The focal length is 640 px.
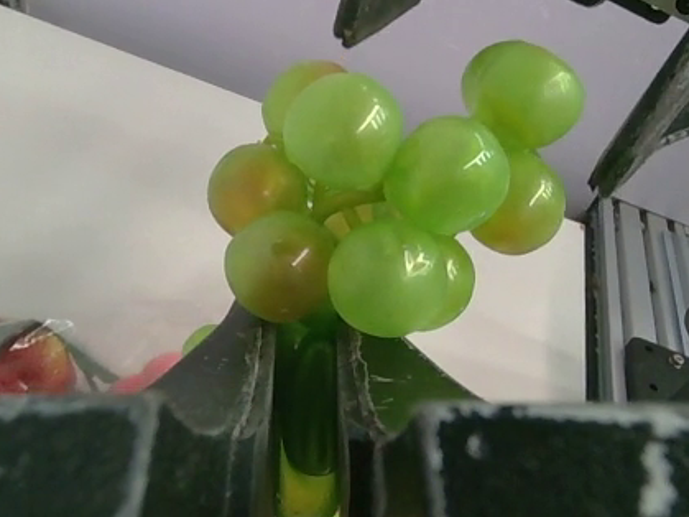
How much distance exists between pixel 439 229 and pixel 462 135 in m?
0.014

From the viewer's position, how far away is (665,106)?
115mm

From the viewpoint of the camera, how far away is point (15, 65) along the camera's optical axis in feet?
1.982

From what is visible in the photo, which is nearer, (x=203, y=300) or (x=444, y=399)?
(x=444, y=399)

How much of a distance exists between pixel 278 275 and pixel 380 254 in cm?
1.7

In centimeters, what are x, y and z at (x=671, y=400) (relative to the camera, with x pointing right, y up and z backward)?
(21.9, -9.4, -44.4)

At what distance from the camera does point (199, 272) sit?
473 mm

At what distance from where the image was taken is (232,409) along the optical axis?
0.242 ft

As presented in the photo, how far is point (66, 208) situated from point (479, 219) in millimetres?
455

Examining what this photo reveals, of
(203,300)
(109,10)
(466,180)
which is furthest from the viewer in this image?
(109,10)

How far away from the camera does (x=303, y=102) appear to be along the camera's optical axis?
9.3 centimetres

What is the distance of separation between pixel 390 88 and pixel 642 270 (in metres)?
0.306

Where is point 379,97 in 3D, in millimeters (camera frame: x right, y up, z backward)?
(5, 23, -91)

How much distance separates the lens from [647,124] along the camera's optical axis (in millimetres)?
116

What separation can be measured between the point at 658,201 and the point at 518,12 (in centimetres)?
25.4

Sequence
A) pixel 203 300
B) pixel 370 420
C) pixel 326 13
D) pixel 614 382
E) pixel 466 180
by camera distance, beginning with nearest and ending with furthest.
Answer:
pixel 370 420 → pixel 466 180 → pixel 203 300 → pixel 614 382 → pixel 326 13

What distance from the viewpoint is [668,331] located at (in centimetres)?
55.4

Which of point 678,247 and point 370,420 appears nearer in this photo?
point 370,420

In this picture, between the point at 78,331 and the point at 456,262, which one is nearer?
the point at 456,262

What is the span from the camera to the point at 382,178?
97 mm

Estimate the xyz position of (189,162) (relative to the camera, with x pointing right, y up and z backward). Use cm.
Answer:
(-13.8, 8.6, -56.3)

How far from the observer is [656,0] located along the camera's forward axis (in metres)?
0.173

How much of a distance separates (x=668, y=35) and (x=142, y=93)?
0.499m
